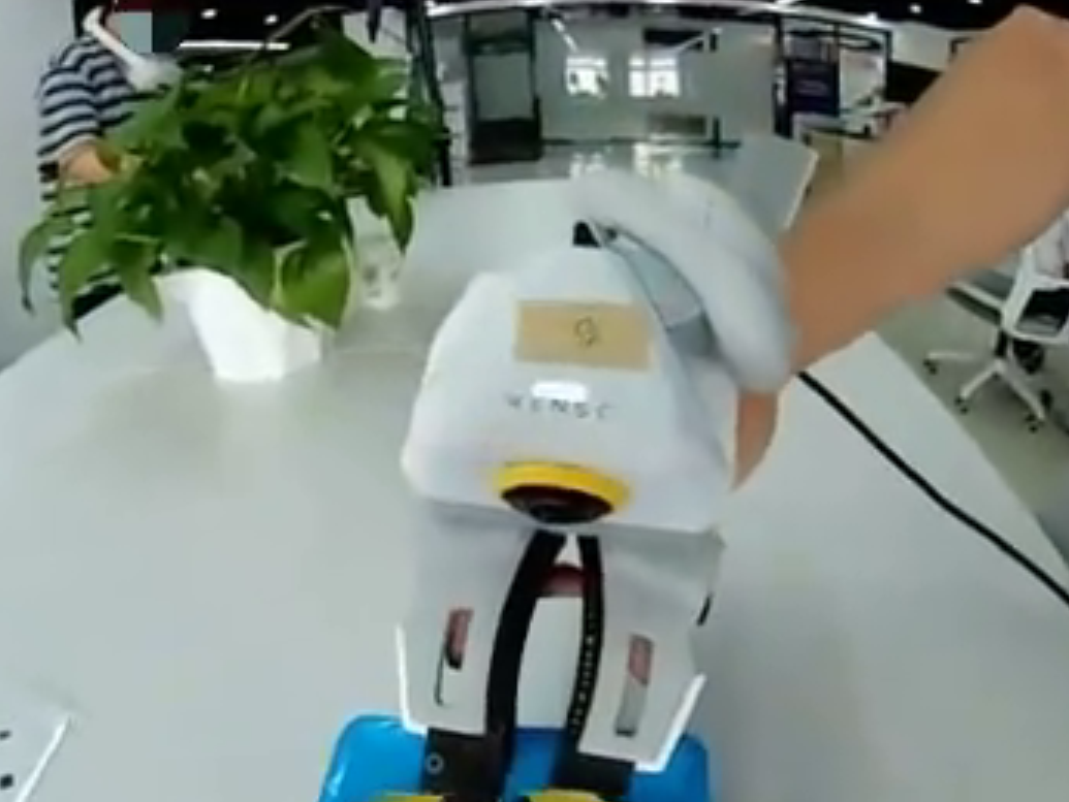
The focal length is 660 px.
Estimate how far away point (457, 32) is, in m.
5.015
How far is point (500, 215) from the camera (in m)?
1.178
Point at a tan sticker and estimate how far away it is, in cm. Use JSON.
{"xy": [602, 335], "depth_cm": 11.7}
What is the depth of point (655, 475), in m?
0.120
